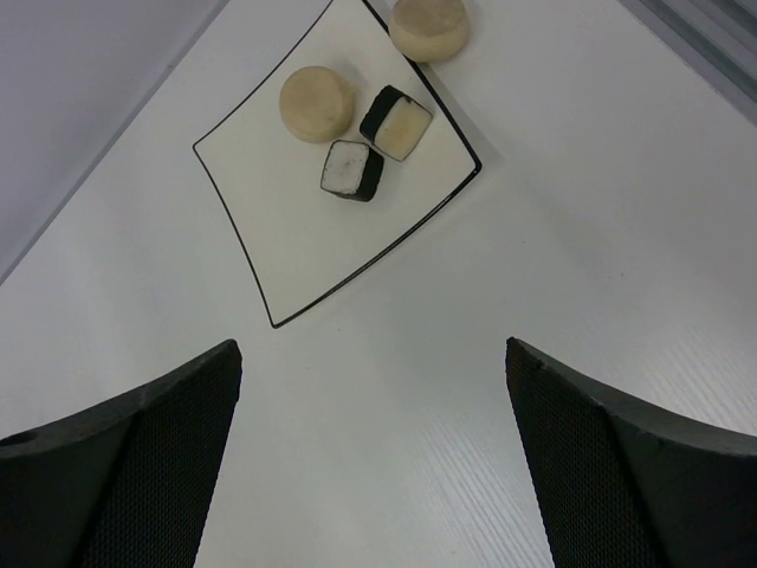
(1) Quick check: fingertips to the plate @ (285, 262), along the approach axis, how far? Round it. Reply in plain English.
Solution: Moving straight along its axis, the tool tip reaches the level of the plate @ (285, 262) after 8 inches.
(2) Compute the lateral displacement of the plate @ (285, 262) from the center of the fingertips. Round it. Reply in plain English.
Solution: For the fingers to line up with the plate @ (285, 262), the hand should shift 3 inches to the left.
